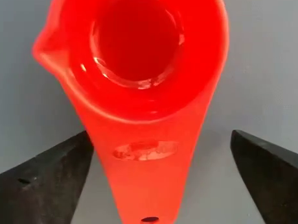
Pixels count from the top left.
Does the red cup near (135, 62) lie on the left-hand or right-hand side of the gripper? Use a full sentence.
Measured against the claw, the red cup near (135, 62) lies left.
